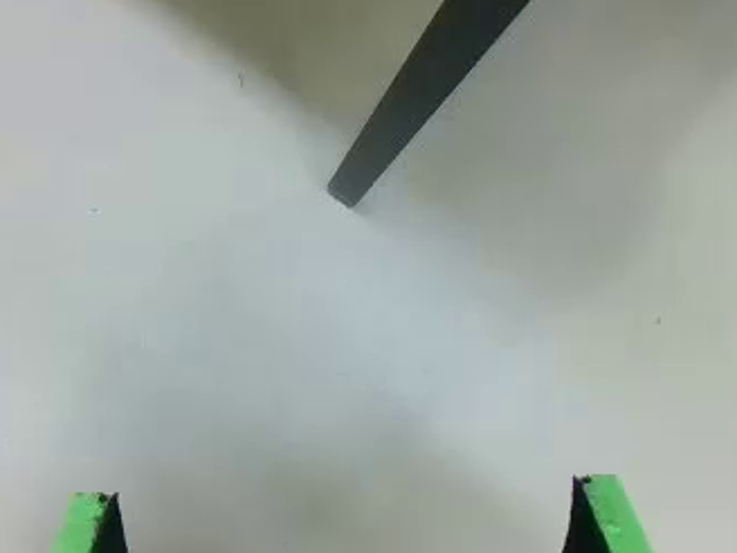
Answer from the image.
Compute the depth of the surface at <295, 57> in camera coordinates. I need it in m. 0.260 meters, roughly.
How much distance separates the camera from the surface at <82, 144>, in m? That's 0.243 meters.
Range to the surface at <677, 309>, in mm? 277 millimeters from the camera.
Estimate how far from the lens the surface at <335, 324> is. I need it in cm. The camera is 25.2 centimeters from the surface at <335, 324>.
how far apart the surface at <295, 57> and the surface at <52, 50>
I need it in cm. Somewhere around 8.1 centimeters.
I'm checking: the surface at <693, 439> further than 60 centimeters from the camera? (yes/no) No.
